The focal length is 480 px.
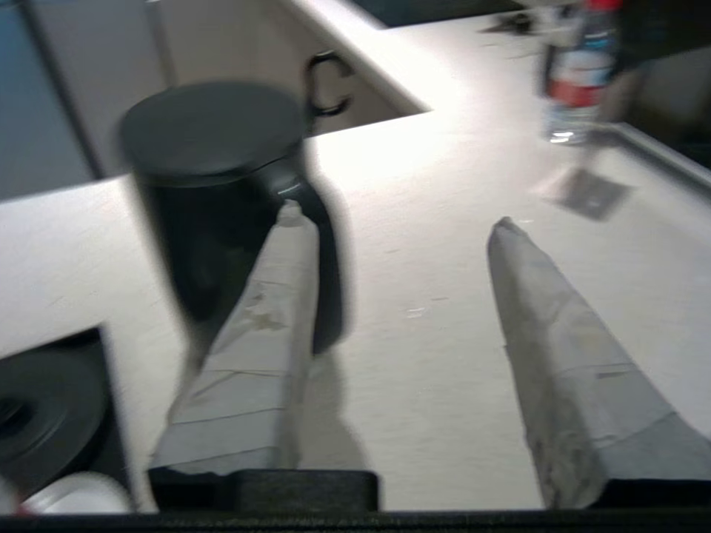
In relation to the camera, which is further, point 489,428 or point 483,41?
point 483,41

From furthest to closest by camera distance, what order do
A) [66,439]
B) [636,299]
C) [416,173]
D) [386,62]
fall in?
[386,62] → [416,173] → [636,299] → [66,439]

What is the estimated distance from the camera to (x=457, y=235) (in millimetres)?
585

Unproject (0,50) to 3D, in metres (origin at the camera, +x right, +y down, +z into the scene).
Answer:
(-0.892, -0.543, 1.218)

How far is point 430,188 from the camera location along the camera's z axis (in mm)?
650

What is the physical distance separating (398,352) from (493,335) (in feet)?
0.325

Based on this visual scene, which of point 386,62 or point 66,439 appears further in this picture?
point 386,62

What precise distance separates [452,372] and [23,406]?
14.14 inches

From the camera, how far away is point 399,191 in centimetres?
64.0

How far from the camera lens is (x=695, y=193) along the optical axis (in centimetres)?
66.5

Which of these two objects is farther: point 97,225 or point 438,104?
point 438,104

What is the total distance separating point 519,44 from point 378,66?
12.81 inches

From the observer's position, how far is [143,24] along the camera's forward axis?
56.47 inches

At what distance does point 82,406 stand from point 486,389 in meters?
0.344

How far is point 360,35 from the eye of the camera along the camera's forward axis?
0.977m

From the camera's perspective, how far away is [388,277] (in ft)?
1.738

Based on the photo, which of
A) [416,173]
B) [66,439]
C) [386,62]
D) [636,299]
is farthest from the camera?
[386,62]

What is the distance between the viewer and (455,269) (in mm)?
543

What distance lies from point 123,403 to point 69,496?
0.088 meters

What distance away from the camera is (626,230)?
604mm

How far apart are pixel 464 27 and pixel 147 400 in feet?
3.194

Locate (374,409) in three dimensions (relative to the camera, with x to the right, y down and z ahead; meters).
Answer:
(0.017, 0.124, 0.417)

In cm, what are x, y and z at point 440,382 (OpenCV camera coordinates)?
(7.8, 10.6, 43.8)
